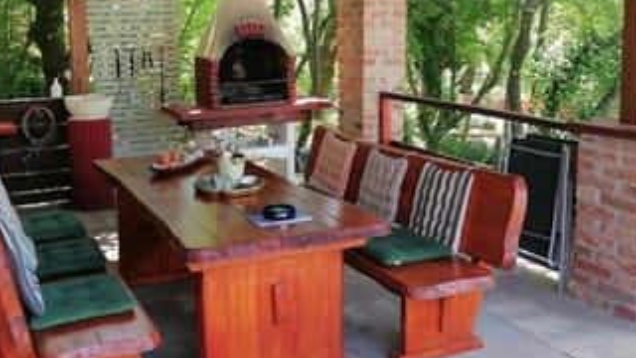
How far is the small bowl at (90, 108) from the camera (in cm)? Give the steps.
Edge pixels: (64, 104), (112, 104)
True span ≈ 39.8 cm
Apparent span = 112 - 64 = 48 px
Focal length ≈ 690 px
Depth = focal length × true span / apparent span = 690 × 39.8 / 48 = 572.1 cm
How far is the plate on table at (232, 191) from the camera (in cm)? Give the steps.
Edge pixels: (194, 185), (263, 187)
True span ≈ 34.2 cm
Apparent span = √((263 - 194)² + (187 - 185)²) = 69 px
Depth = focal length × true span / apparent span = 690 × 34.2 / 69 = 342.0 cm
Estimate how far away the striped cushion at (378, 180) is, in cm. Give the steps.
Edge pixels: (389, 150), (375, 214)
True span ≈ 35.1 cm
Apparent span = √((389 - 375)² + (214 - 150)²) = 66 px
Depth = focal length × true span / apparent span = 690 × 35.1 / 66 = 367.0 cm
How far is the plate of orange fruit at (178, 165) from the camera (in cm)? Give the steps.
Edge pixels: (151, 171), (214, 157)
True span ≈ 37.4 cm
Apparent span = √((214 - 151)² + (171 - 157)²) = 65 px
Depth = focal length × true span / apparent span = 690 × 37.4 / 65 = 397.0 cm
